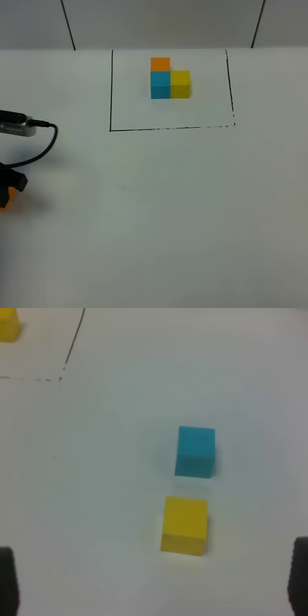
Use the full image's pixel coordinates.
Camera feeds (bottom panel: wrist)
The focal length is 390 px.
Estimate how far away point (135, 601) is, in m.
0.343
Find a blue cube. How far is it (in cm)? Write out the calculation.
Location: (194, 452)
Edges: (194, 477), (198, 427)
Size in pixels = √((198 − 194)² + (477 − 427)²) = 50 px
Physical size ≈ 5.4 cm
Distance from the camera = focal length × physical size ÷ size in pixels = 390 × 5.4 ÷ 50 = 42.1 cm
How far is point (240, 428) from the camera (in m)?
0.474
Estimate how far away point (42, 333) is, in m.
0.598
